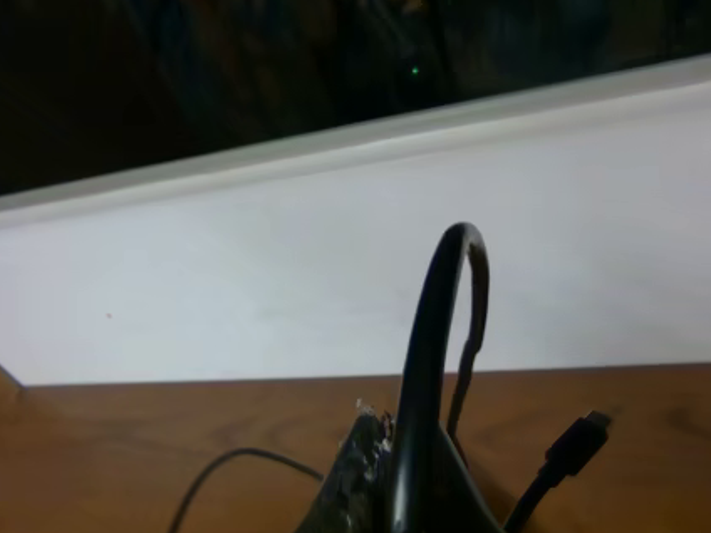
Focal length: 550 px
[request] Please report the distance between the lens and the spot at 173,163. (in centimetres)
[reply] 70.3 cm
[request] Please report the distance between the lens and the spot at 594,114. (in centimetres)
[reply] 49.7 cm
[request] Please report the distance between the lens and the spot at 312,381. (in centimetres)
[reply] 85.8 cm
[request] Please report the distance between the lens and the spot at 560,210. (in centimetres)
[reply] 56.5 cm
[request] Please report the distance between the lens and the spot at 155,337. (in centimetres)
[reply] 89.3 cm
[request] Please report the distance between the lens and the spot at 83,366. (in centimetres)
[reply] 100.4 cm
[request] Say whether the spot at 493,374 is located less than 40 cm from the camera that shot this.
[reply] No
